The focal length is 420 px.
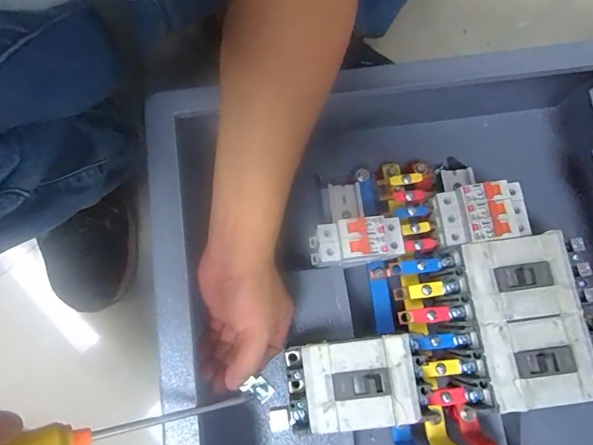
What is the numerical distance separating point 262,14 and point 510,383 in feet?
1.184

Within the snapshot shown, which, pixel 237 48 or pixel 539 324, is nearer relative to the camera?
pixel 237 48

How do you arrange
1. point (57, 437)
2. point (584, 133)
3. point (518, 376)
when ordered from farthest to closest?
point (584, 133), point (518, 376), point (57, 437)

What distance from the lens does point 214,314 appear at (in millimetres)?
385

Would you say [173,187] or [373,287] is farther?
[373,287]

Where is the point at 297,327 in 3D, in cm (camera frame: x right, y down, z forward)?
(0.1, 11.0, 43.7)

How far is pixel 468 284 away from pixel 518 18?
63.9 cm

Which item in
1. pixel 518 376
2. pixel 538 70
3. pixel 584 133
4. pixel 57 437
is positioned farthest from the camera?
pixel 584 133

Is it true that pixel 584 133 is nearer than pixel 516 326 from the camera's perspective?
No

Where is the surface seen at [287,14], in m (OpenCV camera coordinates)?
(-0.006, -0.133, 0.267)

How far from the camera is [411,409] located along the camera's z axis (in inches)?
14.42

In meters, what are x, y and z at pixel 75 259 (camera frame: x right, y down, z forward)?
(-0.251, 0.042, 0.467)

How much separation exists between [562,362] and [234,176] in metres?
0.325

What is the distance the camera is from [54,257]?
1.539 feet

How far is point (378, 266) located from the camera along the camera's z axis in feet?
1.549

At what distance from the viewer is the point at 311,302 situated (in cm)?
44.6

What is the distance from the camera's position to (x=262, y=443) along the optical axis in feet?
1.536

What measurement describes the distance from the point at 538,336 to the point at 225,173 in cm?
30.9

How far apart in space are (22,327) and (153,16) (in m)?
0.417

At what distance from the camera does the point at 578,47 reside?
39.7cm

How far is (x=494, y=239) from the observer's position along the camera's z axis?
39.3 cm

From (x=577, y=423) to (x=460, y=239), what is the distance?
0.339 meters

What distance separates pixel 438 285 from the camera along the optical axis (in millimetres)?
417
